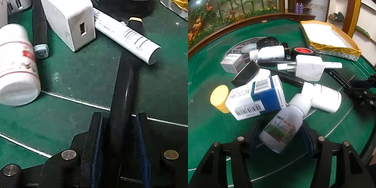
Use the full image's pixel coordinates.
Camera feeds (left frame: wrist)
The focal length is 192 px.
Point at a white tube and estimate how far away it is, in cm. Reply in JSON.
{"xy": [126, 35], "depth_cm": 13.5}
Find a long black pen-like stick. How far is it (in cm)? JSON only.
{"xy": [125, 84], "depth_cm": 13.6}
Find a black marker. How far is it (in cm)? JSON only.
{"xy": [38, 16], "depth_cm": 16.8}
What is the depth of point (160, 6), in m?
0.199
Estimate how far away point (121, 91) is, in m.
0.134
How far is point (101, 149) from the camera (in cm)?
9.6
